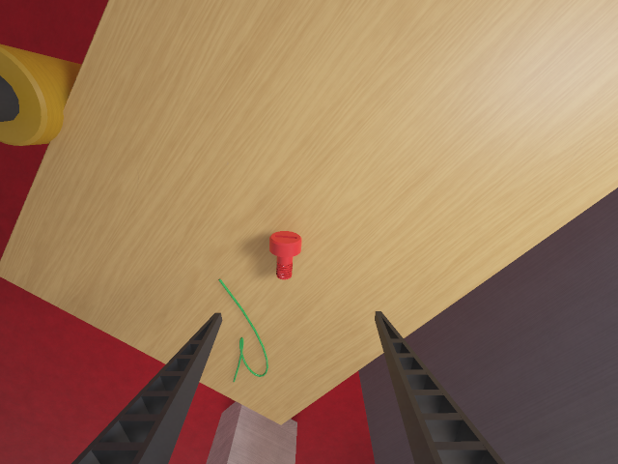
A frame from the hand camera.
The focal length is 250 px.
To reach the bolt at (x=285, y=249), the hand has to go left.
To reach pixel (x=117, y=91), the hand has to go left.
To reach pixel (x=615, y=72), the hand has to go right.
To reach pixel (x=605, y=19), the hand has to go right.
